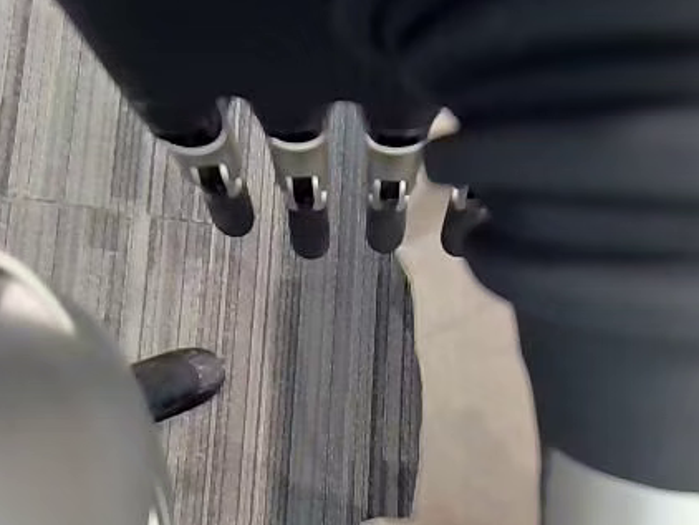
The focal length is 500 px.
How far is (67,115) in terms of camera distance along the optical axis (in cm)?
53.6

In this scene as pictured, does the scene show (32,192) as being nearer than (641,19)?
No

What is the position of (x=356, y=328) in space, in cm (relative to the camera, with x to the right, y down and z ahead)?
(0.8, 8.0, 58.9)

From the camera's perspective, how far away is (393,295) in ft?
1.998

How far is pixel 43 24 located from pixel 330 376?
0.478 meters

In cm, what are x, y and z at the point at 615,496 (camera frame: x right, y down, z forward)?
(2.8, 2.4, 4.9)

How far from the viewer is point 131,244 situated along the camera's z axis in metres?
0.531

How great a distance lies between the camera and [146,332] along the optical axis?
0.520 m

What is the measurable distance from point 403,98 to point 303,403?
512 mm

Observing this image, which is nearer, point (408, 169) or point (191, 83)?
point (191, 83)

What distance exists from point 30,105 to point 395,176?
531 mm

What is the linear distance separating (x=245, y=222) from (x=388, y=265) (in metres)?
0.442

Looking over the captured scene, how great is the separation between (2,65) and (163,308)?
0.286 metres

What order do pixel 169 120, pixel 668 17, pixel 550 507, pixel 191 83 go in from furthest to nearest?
pixel 169 120
pixel 191 83
pixel 550 507
pixel 668 17

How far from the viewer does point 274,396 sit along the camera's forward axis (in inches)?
21.50

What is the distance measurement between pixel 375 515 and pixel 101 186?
18.49 inches

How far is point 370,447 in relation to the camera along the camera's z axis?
0.566 meters

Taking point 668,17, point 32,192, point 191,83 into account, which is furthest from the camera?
point 32,192

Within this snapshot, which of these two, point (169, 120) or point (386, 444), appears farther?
point (386, 444)

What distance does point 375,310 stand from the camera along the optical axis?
0.599m

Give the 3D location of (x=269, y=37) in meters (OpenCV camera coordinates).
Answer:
(-0.010, -0.029, 0.068)

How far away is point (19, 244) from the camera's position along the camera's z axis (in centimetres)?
50.1

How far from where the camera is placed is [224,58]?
0.074 m
